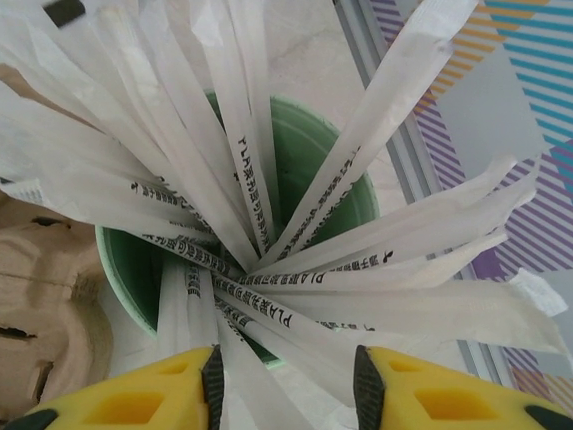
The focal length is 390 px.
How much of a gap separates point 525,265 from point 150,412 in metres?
0.341

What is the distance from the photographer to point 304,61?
344mm

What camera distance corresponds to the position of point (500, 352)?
0.355 metres

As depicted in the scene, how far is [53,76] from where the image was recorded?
0.087 m

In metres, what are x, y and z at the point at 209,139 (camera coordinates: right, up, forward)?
(-0.026, 0.025, 0.133)

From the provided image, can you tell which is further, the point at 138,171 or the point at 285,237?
the point at 285,237

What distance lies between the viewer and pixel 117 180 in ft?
0.367

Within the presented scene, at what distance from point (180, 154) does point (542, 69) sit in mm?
273

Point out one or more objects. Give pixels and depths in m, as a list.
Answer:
- mint cup (317, 148): 0.178 m

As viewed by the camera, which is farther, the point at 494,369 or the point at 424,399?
the point at 494,369

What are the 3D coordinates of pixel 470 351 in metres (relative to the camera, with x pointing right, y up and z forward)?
(0.150, -0.112, 0.319)

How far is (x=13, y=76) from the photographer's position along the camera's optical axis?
0.663ft

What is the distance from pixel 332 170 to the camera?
0.155m

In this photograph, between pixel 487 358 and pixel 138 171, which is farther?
pixel 487 358

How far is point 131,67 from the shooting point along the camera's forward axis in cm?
9.3

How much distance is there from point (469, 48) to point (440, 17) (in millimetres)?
250

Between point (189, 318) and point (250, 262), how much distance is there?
56 mm

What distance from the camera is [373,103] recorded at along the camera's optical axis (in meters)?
0.132
